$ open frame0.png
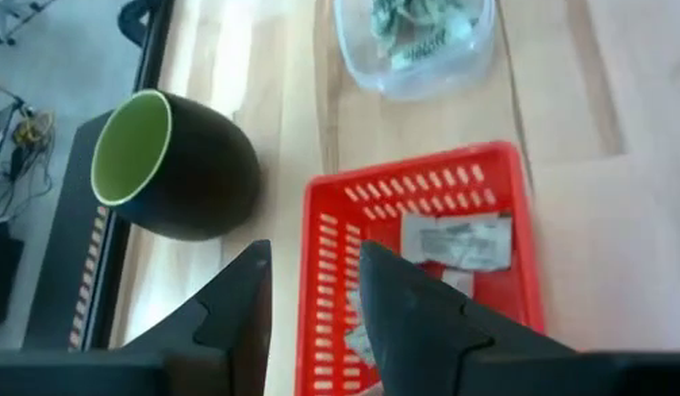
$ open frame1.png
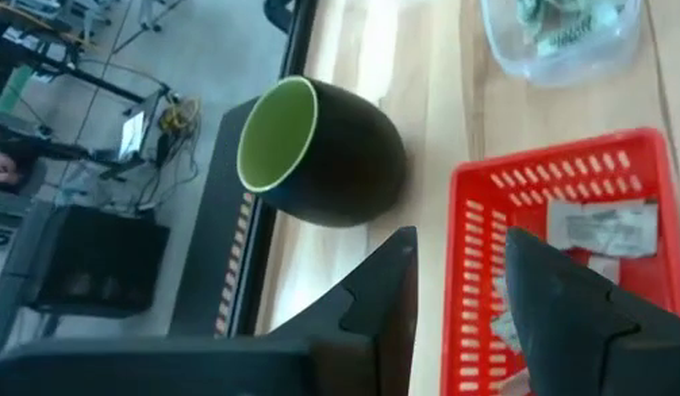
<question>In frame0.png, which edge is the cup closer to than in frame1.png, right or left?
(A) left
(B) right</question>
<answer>(A) left</answer>
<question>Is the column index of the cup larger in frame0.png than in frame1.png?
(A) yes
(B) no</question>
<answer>(B) no</answer>
